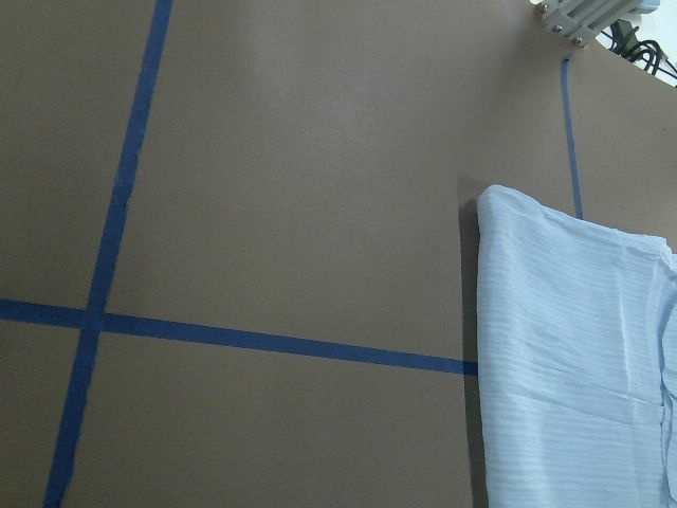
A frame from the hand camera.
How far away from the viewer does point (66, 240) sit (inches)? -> 10.2
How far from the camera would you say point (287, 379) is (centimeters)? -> 29.4
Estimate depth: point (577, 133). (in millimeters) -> 509
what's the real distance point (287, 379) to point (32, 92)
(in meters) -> 0.217
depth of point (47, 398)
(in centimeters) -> 23.6
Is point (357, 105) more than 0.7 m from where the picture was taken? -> No
